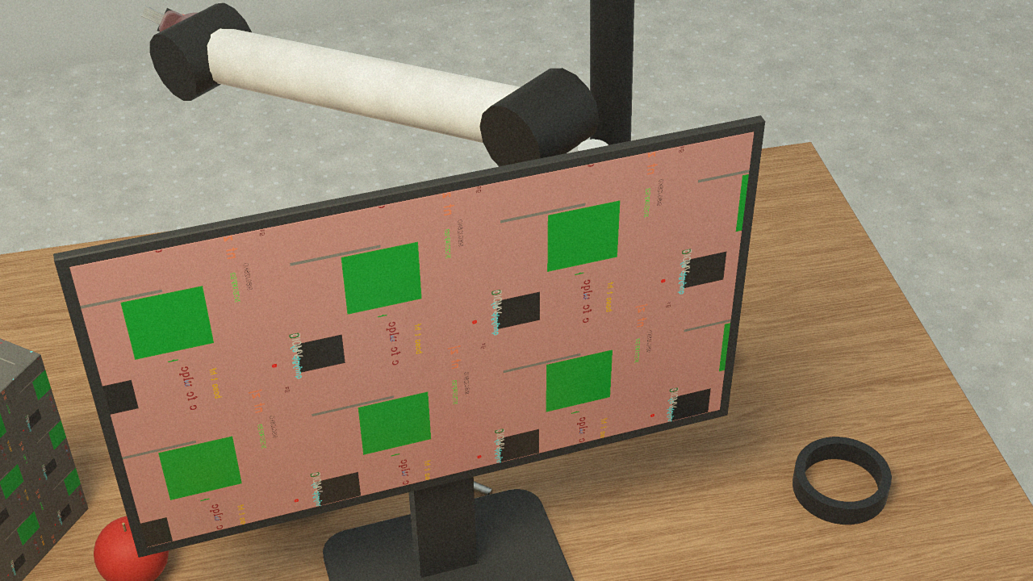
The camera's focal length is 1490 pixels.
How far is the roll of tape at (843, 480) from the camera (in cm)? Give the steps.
True size ~ 9.3 cm
Edges: (794, 468), (888, 492)
Size in pixels = sqrt((888 - 794)**2 + (492 - 468)**2) = 97 px
Depth = focal length * true size / size in pixels = 1490 * 9.3 / 97 = 142.9 cm
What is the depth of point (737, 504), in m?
1.480
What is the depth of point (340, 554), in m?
1.425
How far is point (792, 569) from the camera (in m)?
1.421
